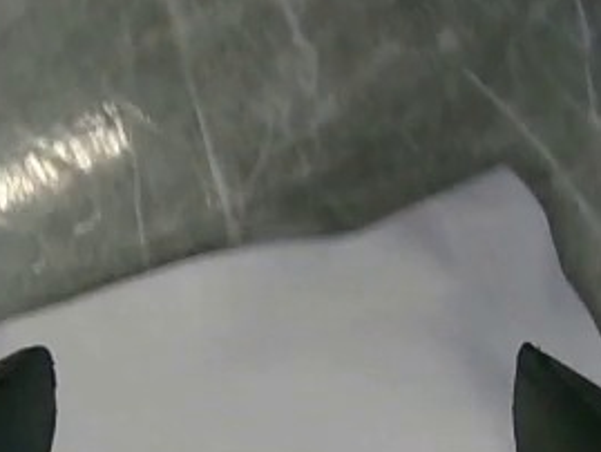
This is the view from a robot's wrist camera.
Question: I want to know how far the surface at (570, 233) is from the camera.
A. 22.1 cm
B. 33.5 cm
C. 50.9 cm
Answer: A

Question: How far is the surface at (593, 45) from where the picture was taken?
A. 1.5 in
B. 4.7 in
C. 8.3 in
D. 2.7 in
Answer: C

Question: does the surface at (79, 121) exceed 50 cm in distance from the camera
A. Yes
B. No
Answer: B

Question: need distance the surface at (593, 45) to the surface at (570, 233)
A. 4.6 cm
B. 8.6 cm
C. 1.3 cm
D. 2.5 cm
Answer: A

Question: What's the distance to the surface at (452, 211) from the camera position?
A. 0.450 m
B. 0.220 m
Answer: B

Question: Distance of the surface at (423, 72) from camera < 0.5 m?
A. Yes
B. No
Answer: A

